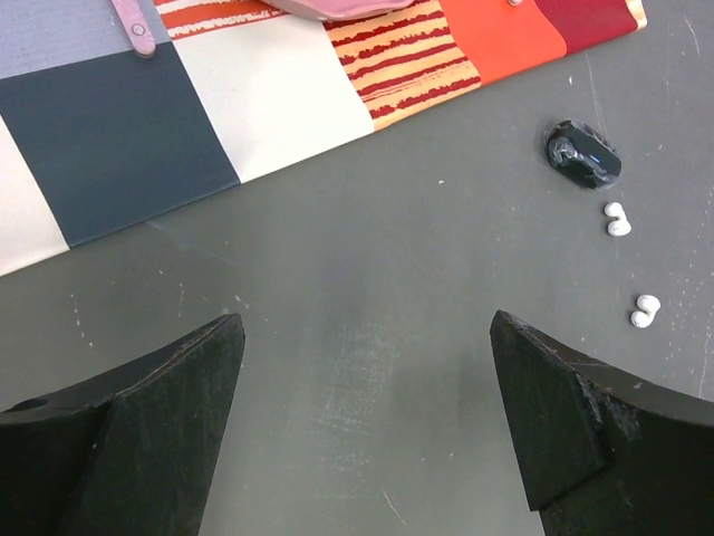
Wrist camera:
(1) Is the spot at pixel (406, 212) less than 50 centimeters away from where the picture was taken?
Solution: Yes.
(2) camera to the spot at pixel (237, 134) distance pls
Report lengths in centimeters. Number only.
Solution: 25.3
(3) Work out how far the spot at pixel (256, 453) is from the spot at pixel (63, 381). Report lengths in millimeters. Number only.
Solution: 106
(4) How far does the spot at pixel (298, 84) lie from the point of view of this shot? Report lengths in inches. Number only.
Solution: 10.6
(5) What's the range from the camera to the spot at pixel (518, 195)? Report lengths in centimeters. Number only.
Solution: 32.8
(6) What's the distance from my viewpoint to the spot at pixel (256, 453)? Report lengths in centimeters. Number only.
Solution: 24.6
